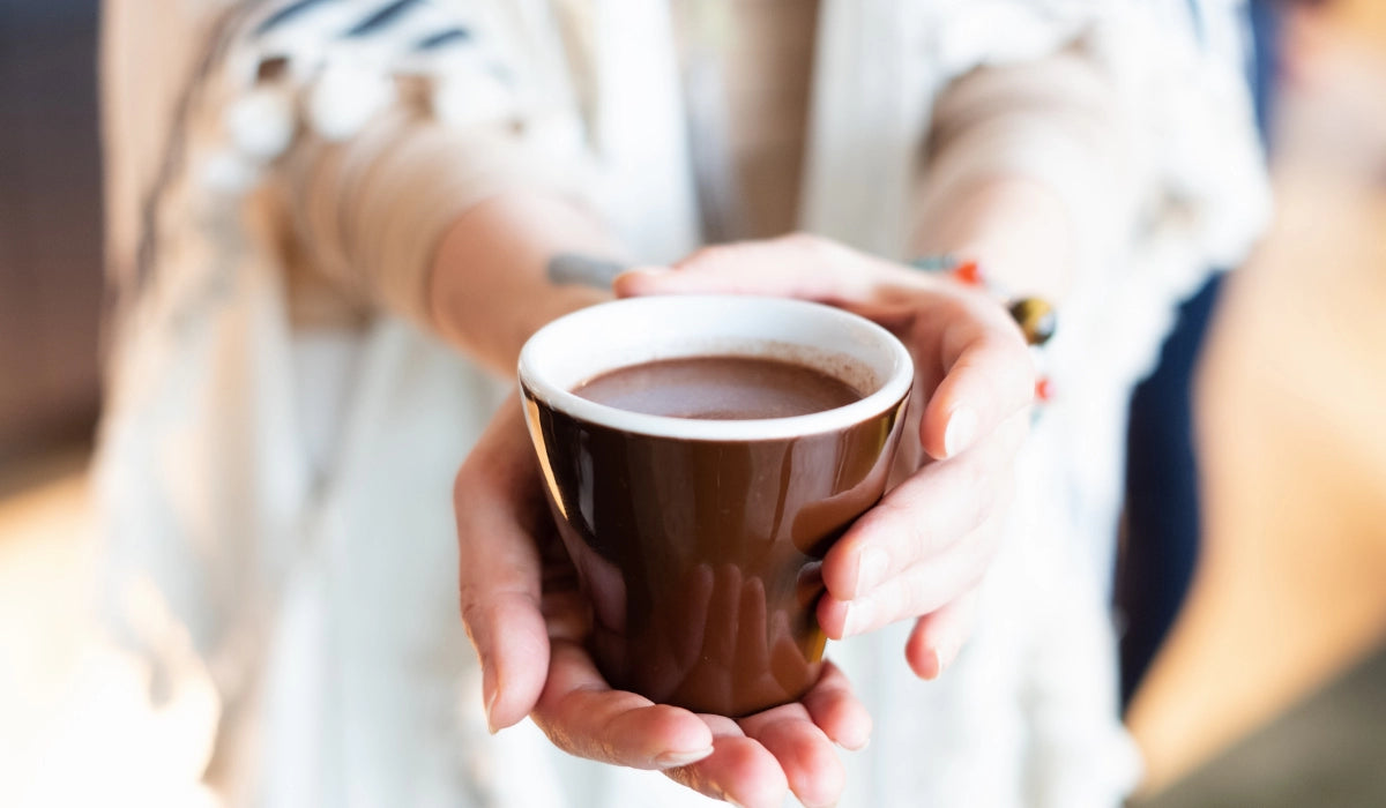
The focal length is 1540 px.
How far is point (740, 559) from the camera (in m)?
0.314
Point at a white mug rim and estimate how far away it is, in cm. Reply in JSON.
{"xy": [721, 428], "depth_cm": 29.4}
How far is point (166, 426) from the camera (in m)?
0.507
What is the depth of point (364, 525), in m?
0.502
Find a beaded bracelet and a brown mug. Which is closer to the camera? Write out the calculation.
Beaded bracelet: at (1018, 306), depth ≈ 40.1 cm
Brown mug: at (712, 491), depth ≈ 30.1 cm
Depths: 30.1 < 40.1
Closer: brown mug
